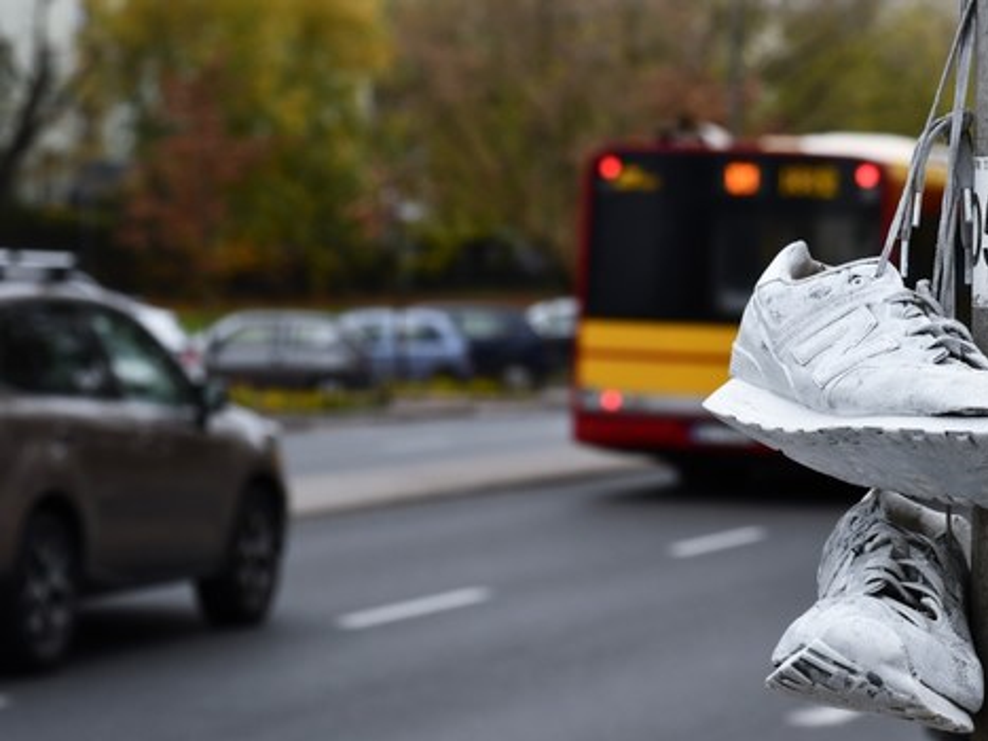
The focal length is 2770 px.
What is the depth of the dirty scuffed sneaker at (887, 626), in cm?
239.5
